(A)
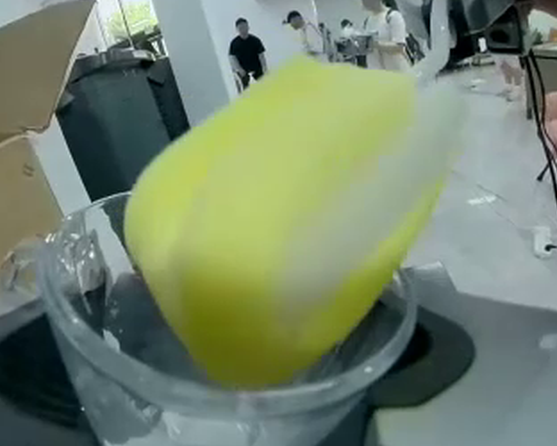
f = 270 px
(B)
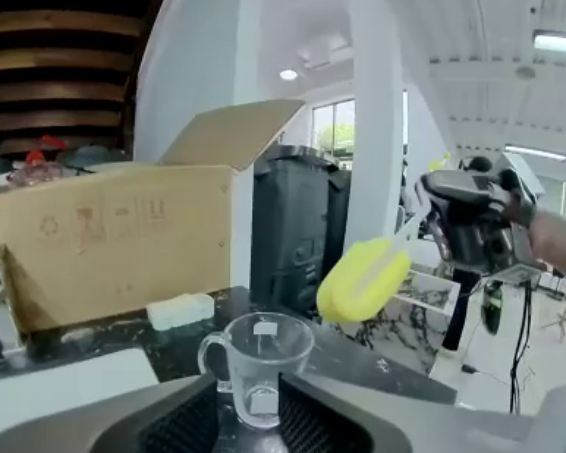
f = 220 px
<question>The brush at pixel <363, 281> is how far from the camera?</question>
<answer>Looks like 166mm.</answer>
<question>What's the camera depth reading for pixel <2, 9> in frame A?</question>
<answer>It's about 250mm away.</answer>
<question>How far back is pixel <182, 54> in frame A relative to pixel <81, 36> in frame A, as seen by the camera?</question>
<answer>Just about 740mm.</answer>
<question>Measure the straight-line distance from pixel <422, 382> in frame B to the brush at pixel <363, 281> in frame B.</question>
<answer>The distance is about 234mm.</answer>
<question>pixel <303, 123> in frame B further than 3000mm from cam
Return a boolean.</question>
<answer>true</answer>
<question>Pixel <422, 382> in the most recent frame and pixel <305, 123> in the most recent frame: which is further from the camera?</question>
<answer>Pixel <305, 123> in the most recent frame is further.</answer>
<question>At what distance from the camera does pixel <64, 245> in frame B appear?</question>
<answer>249mm.</answer>
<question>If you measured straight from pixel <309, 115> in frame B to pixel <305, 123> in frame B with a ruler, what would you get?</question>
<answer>They're about 297mm apart.</answer>
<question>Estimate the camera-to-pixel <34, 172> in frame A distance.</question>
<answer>Estimated at 235mm.</answer>
